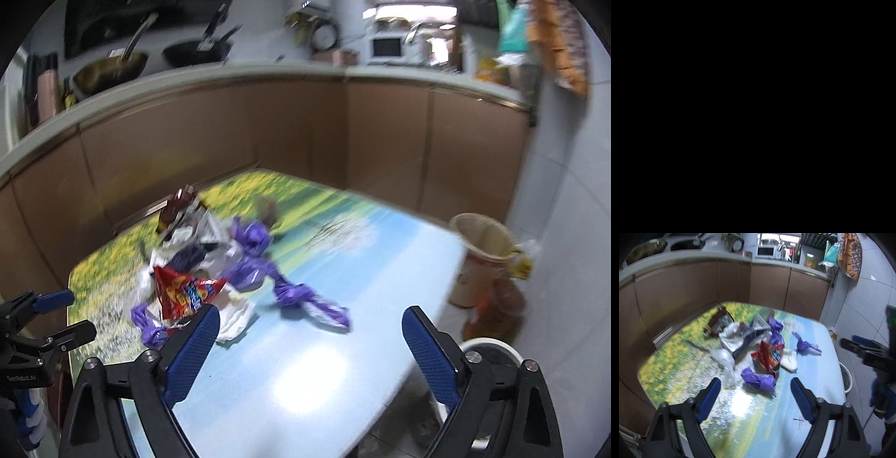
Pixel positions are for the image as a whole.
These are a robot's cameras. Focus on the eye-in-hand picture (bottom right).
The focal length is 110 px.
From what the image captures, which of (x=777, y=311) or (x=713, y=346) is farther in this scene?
(x=777, y=311)

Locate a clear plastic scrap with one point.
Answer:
(724, 359)

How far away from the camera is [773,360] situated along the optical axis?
0.734 ft

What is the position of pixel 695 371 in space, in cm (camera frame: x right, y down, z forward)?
(-14.1, 5.1, 21.4)

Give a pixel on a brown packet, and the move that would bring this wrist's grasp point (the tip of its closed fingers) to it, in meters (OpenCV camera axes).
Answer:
[716, 319], offset (-0.118, -0.123, 0.161)

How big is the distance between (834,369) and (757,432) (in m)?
0.269

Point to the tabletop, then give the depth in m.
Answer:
[818,375], 0.234 m

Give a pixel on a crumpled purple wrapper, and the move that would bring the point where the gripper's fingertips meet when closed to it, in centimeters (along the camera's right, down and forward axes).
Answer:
(757, 380), offset (0.3, 2.0, 5.3)

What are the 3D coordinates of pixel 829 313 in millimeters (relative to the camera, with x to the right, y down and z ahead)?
(731, -362, 836)

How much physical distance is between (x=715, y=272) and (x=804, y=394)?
788mm

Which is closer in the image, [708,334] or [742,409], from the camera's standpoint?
[742,409]

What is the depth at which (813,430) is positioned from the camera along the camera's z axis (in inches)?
1.62

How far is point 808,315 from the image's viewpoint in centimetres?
110.2

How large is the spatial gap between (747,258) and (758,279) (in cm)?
30.5

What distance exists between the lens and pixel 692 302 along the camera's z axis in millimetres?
486

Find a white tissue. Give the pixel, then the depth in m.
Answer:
(789, 361), 0.249 m

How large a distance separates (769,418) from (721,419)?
8.4 centimetres

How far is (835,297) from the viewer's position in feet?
2.315

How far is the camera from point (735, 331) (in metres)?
0.289

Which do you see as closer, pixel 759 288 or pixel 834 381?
pixel 834 381

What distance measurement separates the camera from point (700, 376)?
20.7 centimetres

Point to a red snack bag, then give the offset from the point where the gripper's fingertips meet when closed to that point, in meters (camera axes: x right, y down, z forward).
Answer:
[768,356], offset (0.023, -0.022, 0.073)

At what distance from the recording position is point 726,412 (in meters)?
0.157
